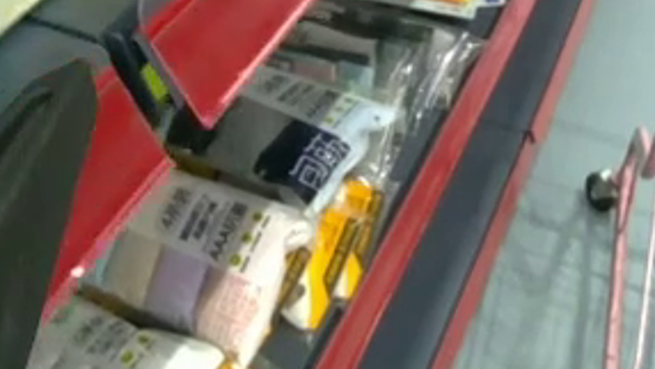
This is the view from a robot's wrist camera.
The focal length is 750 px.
Measured in 3D, the distance from point <530, 250> to point <628, 312> is 17.6cm.
Depth-wise, of point <530, 250> and point <122, 173>, the nearer is point <122, 173>.
Of point <608, 95> and point <117, 322>, the one farther from the camera is point <608, 95>.
Judging by eye, point <628, 312> is 119.7cm from the camera.
The range from the camera to point <195, 138> is 64.9cm.
The picture puts point <523, 308> at a depth of 120.5cm.
